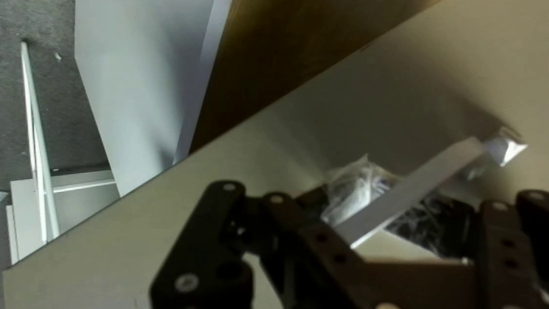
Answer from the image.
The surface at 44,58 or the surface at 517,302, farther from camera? The surface at 44,58
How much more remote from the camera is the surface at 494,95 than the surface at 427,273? About 9.0 centimeters
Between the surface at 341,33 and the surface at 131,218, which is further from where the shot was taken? The surface at 341,33
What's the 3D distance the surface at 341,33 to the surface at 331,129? About 23.9 centimeters
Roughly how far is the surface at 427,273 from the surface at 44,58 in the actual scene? About 132.2 centimeters
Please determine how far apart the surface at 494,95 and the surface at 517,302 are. About 14.2 centimeters
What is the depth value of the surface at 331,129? About 18.7 centimeters
